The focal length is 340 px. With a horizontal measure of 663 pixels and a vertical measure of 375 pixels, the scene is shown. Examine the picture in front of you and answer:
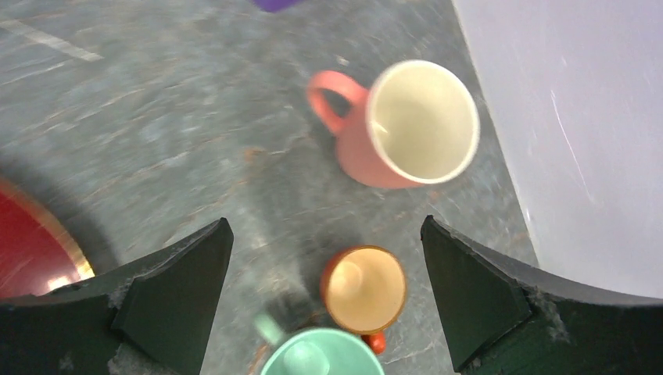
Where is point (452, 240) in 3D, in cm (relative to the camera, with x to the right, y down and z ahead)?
(4.2, 1.8, 11.6)

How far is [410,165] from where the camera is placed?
274 millimetres

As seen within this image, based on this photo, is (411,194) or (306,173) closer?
(306,173)

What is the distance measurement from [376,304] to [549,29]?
0.982ft

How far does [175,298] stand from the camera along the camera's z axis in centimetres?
9.5

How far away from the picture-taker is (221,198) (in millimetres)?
276

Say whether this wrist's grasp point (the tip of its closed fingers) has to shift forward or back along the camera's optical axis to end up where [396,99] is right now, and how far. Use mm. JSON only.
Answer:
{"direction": "forward", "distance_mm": 101}

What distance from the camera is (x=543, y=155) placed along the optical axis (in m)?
0.355

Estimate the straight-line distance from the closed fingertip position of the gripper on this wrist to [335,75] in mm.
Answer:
112

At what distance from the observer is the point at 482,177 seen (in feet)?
1.168

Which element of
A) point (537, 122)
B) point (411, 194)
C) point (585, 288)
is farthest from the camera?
point (537, 122)

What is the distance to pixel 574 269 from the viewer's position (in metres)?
0.367

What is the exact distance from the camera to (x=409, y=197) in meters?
0.327

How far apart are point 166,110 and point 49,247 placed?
12.5 centimetres

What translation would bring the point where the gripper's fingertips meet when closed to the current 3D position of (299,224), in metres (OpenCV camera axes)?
(-0.025, 0.014, 0.143)

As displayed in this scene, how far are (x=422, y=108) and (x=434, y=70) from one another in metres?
0.033

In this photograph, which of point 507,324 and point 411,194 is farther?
point 411,194

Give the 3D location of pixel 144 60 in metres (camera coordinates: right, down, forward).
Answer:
(-0.148, -0.102, 0.267)

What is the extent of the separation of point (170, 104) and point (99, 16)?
0.084 meters

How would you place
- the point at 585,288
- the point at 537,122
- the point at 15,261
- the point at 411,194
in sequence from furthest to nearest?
the point at 537,122, the point at 411,194, the point at 15,261, the point at 585,288

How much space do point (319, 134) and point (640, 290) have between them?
33.7 cm

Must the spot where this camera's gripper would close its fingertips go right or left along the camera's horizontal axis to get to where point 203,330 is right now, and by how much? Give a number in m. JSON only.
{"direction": "left", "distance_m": 0.042}

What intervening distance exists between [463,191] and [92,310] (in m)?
0.338

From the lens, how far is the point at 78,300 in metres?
0.062

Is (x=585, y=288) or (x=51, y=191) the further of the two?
(x=51, y=191)

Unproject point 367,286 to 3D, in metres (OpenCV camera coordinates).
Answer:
(0.032, 0.082, 0.285)

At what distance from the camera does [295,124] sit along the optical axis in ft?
0.983
